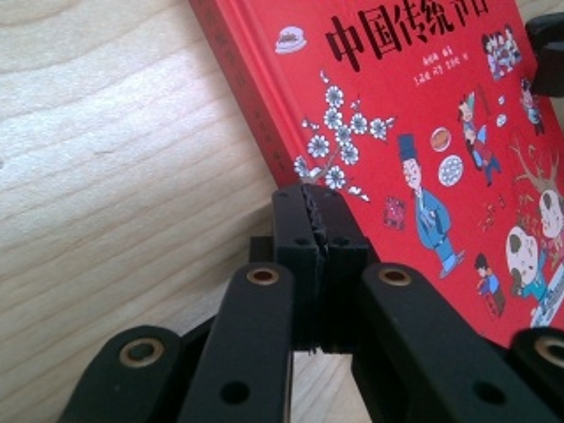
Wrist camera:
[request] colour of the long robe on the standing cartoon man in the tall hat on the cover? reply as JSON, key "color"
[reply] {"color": "blue"}
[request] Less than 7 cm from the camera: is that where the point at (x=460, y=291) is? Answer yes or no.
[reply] no
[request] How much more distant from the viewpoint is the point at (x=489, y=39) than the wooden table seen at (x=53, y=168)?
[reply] 9.4 cm
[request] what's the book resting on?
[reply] The book is lying on a light wood-grain surface.
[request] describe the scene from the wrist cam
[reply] A red book with Chinese characters and cartoon illustrations on its cover lies on a light wooden surface. The black gripper reaches in from the bottom of the frame with its jaws together, overlapping the edge of the book. Another dark object is partly visible at the right edge.
